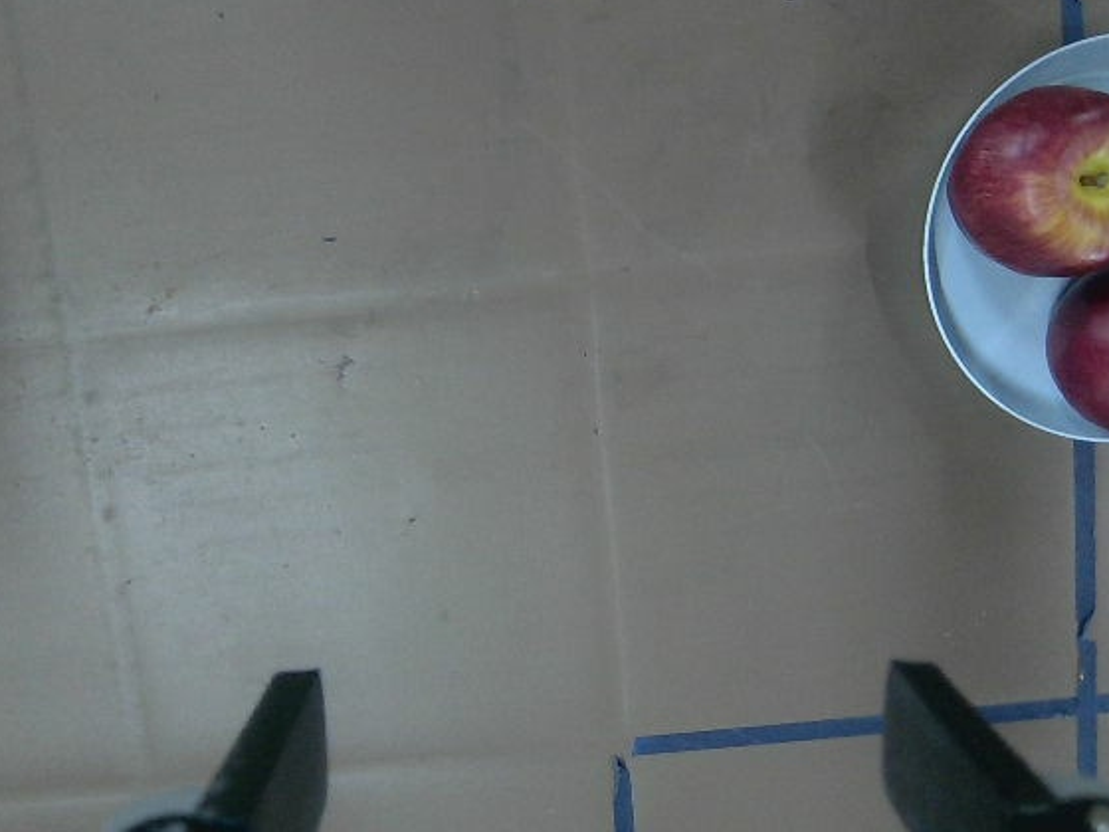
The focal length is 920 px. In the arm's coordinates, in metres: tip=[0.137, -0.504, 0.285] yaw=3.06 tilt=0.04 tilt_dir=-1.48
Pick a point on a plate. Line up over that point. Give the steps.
Plate: pixel (991, 312)
Going straight down, the gripper lands at: (565, 441)
Error right in the image ≈ 0.200 m
Error up in the image ≈ 0.059 m
Image right, in the arm's axes = (cos(yaw), sin(yaw)) = (cos(3.06), sin(3.06)) = (-0.997, 0.082)
Image up, in the arm's axes = (-sin(yaw), cos(yaw)) = (-0.082, -0.997)
Move = error right × image right + error up × image up = 0.200 × (-0.997, 0.082) + 0.059 × (-0.082, -0.997) = (-0.204, -0.042) m
Target = tip + move = (0.137, -0.504) + (-0.204, -0.042) = (-0.067, -0.546) m
Distance to move = √((-0.204)² + (-0.042)²) = 0.208 m
Lined up already (within 0.02 m)? 0.208 ≥ 0.02, so no
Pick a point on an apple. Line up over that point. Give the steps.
Apple: pixel (1056, 173)
Going straight down, the gripper lands at: (565, 441)
Error right in the image ≈ 0.191 m
Error up in the image ≈ 0.114 m
Image right, in the arm's axes = (cos(yaw), sin(yaw)) = (cos(3.06), sin(3.06)) = (-0.997, 0.082)
Image up, in the arm's axes = (-sin(yaw), cos(yaw)) = (-0.082, -0.997)
Move = error right × image right + error up × image up = 0.191 × (-0.997, 0.082) + 0.114 × (-0.082, -0.997) = (-0.200, -0.098) m
Target = tip + move = (0.137, -0.504) + (-0.200, -0.098) = (-0.063, -0.602) m
Distance to move = √((-0.200)² + (-0.098)²) = 0.223 m
Lined up already (within 0.02 m)? 0.223 ≥ 0.02, so no
